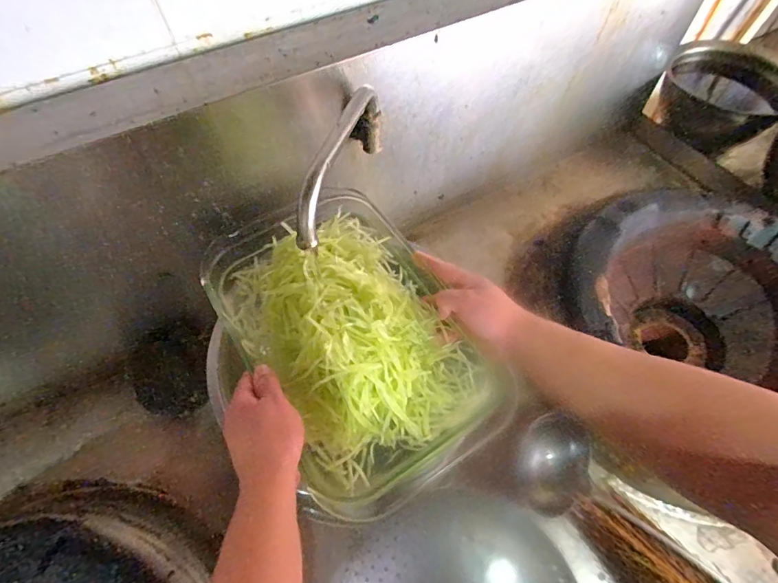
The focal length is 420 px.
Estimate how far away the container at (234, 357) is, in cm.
49.1
